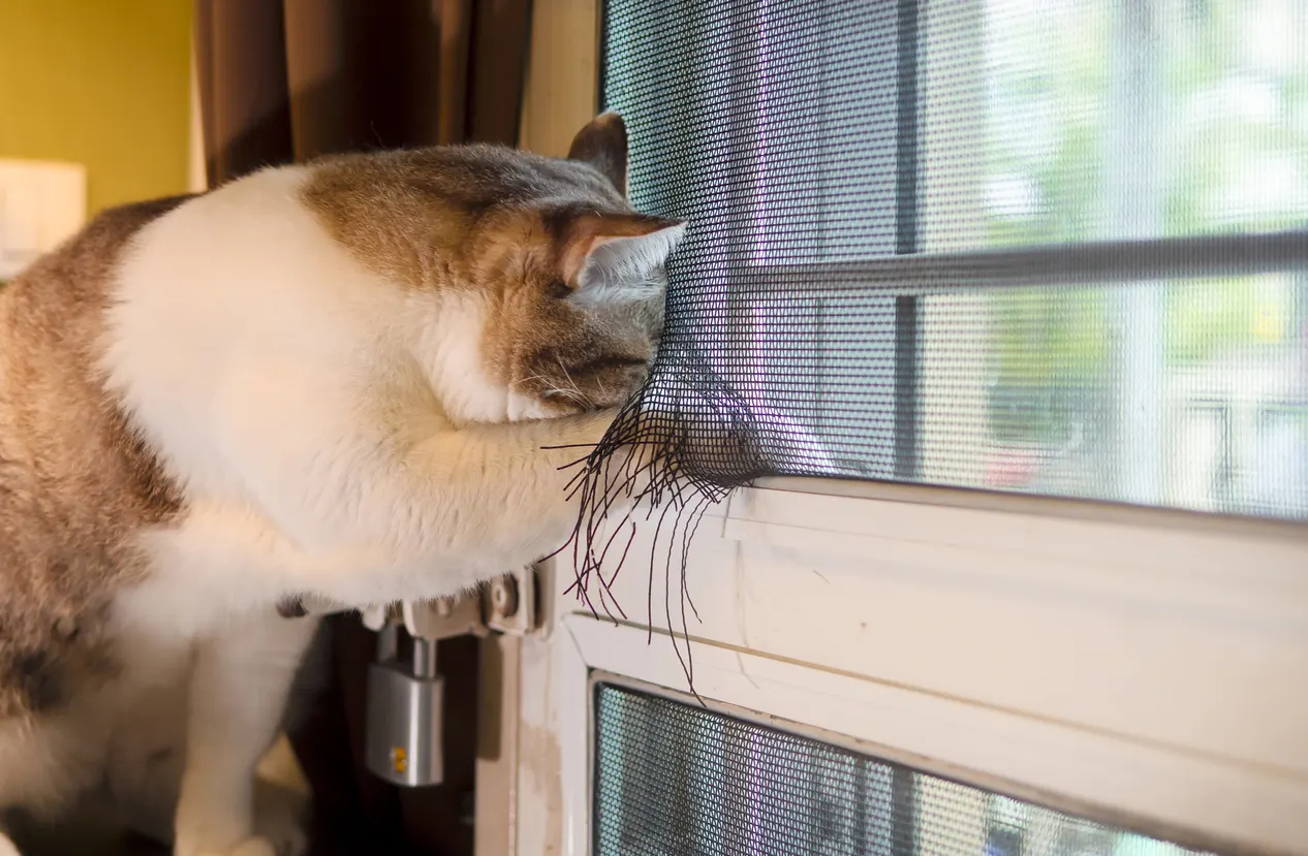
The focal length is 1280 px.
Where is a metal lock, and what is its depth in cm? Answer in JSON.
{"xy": [404, 712], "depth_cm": 51.6}
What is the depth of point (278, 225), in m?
0.427
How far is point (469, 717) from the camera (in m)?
0.551
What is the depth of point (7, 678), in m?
0.467
